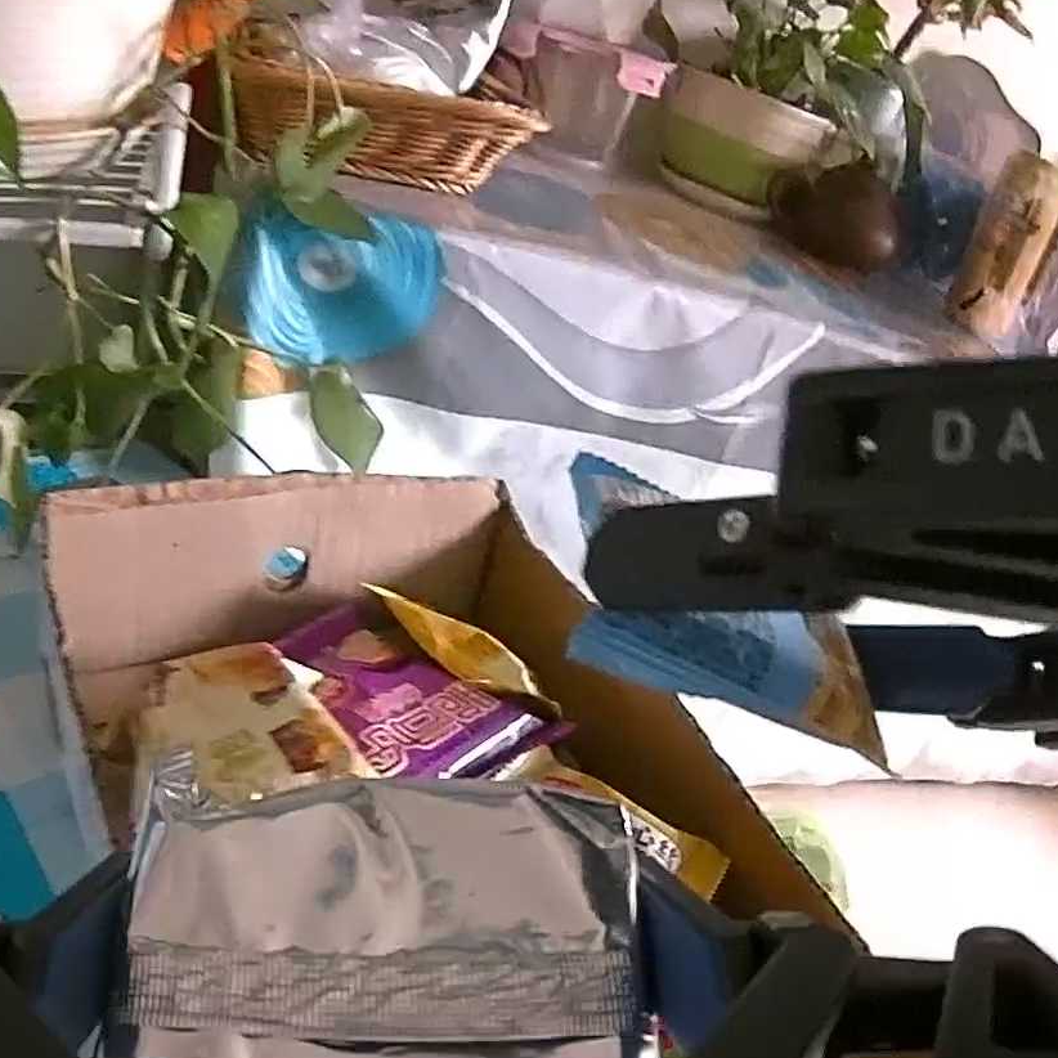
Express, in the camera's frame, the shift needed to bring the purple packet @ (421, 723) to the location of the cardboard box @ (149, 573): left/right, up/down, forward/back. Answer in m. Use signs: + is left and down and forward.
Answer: [+0.095, -0.051, +0.025]
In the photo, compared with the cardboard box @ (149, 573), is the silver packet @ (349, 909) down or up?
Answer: down
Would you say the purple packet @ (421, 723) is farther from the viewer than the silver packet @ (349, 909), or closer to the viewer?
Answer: farther
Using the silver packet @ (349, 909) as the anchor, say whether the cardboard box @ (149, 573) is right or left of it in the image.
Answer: left
